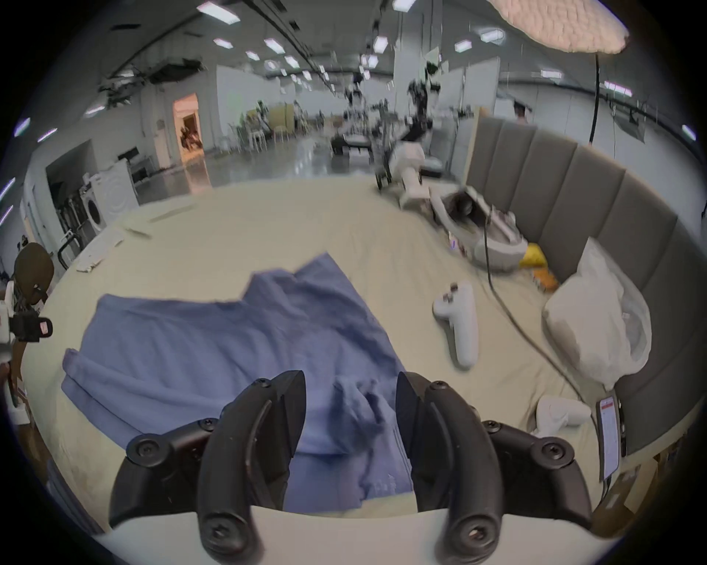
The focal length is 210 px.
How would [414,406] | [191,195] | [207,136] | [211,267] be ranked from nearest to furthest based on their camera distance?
[414,406] → [211,267] → [191,195] → [207,136]

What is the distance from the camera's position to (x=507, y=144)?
1.529 ft

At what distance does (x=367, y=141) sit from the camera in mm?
3011

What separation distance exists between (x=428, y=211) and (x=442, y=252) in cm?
20.4

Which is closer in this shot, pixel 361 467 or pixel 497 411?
pixel 361 467

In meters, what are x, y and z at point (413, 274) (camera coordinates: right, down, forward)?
(0.105, -0.014, 0.361)

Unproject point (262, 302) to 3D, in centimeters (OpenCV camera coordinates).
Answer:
(-11.6, 2.5, 25.0)

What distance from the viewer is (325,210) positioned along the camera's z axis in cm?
52.3

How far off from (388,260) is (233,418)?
1.172 feet

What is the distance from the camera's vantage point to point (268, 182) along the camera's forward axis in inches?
28.24

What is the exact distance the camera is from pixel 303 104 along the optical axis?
437.5 cm

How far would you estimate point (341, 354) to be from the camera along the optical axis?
0.801ft

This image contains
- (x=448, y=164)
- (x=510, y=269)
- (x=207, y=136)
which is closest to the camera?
(x=510, y=269)

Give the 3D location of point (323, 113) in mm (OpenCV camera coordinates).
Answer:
(-856, -4813, 4644)

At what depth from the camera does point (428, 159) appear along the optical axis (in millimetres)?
2018

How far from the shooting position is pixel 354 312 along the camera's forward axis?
26.7 centimetres

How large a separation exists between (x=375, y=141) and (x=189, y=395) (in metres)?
4.33

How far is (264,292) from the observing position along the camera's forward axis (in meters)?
0.25

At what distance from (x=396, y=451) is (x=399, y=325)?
0.17 meters

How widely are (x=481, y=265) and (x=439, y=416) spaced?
408 mm

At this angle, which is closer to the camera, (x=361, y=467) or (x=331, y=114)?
(x=361, y=467)

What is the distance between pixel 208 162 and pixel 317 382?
5.79 metres
